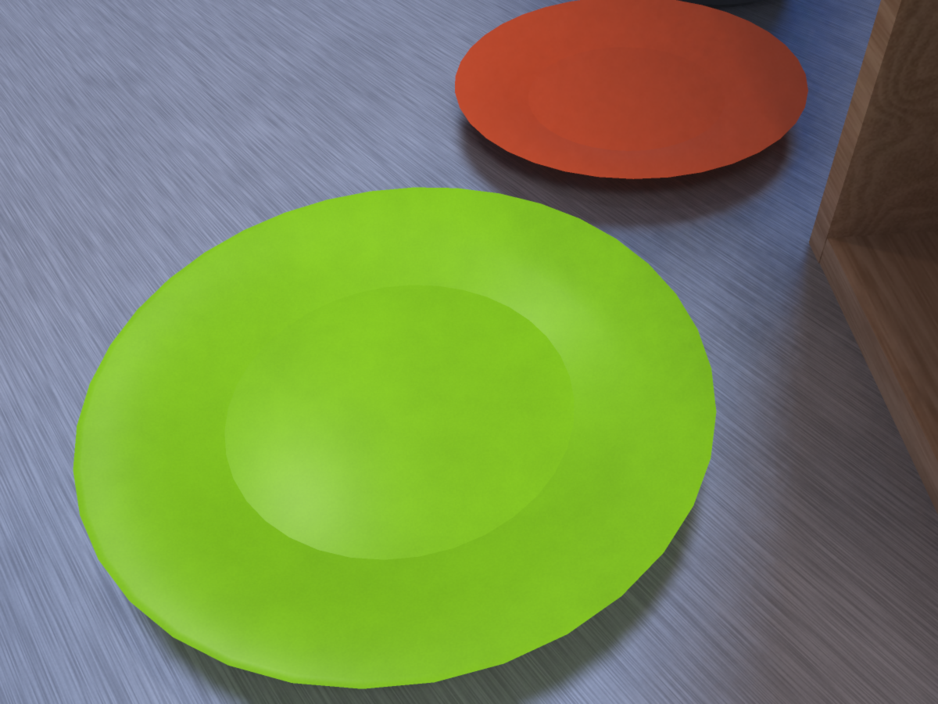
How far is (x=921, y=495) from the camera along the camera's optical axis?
0.326 meters

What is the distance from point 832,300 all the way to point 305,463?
24.9 cm

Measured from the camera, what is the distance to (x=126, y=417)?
13.93 inches

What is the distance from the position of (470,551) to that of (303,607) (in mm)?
62

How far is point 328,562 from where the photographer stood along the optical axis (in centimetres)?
31.6

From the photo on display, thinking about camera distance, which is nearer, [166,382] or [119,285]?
[166,382]

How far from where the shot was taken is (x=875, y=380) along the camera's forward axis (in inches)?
14.35

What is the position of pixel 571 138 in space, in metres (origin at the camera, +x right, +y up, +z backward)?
(0.058, 0.122, -0.494)

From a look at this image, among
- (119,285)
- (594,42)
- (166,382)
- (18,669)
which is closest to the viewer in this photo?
(18,669)

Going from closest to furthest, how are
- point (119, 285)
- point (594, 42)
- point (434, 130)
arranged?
1. point (119, 285)
2. point (434, 130)
3. point (594, 42)

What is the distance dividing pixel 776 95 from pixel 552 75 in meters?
0.135

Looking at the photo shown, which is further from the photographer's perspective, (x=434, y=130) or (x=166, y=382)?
(x=434, y=130)

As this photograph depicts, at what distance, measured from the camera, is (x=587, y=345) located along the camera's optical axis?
1.241 ft

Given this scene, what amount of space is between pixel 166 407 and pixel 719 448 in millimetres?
229

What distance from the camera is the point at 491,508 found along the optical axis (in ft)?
1.079

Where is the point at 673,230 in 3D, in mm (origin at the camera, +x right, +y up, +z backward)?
(104, 62, -440)

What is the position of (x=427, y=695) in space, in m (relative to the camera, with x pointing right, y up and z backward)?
(-0.014, -0.114, -0.286)

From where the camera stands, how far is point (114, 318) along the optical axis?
1.375ft

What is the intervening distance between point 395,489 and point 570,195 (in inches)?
8.08

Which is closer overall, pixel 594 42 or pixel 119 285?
pixel 119 285

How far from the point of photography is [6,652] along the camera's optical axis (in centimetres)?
30.5

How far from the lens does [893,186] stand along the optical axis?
0.385 metres

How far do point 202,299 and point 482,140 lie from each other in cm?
19.5
